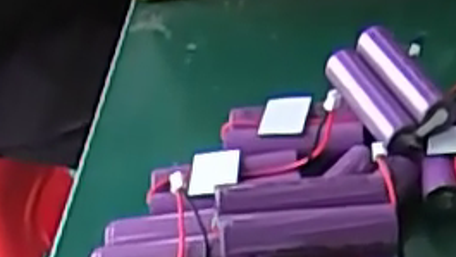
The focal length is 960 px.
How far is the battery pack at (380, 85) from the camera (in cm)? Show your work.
Edge pixels: (360, 32), (440, 130)
Real size ~ 5.7 cm
Apparent size = sqrt((440 - 360)**2 + (130 - 32)**2) = 127 px
Depth = focal length * real size / apparent size = 960 * 5.7 / 127 = 43.1 cm
